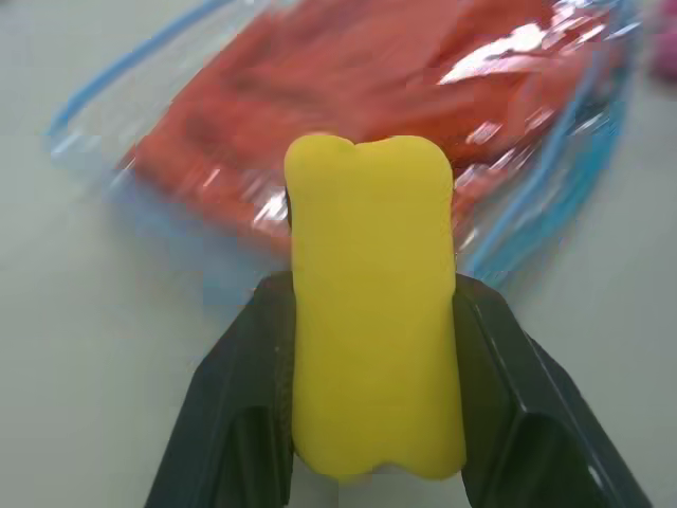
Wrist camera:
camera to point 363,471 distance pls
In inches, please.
3.0 inches or so.
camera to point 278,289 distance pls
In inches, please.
Depth: 3.3 inches.
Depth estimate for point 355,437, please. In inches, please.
Somewhere near 3.0 inches.
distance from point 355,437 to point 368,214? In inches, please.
1.7 inches
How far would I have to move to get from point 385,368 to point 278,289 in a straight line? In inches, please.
1.0 inches
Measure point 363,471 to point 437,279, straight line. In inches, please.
Just about 1.5 inches.
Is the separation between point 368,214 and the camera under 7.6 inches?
yes
